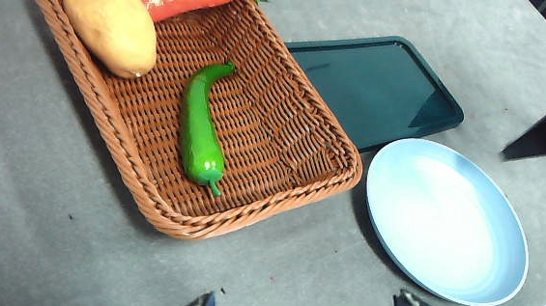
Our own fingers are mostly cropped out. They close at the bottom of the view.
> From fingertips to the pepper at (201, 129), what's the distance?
It measures 0.263 meters.
